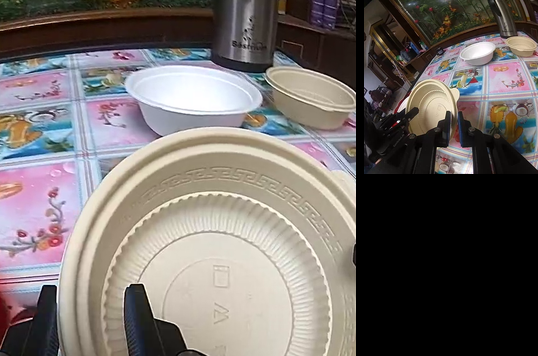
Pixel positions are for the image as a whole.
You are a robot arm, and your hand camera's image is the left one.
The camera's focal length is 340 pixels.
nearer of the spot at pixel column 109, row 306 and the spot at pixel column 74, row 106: the spot at pixel column 109, row 306
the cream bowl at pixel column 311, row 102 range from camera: 0.407 metres
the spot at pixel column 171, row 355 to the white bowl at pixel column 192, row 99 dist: 0.382 metres
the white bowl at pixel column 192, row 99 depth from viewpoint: 0.434 metres
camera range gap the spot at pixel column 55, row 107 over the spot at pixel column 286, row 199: 0.272 metres
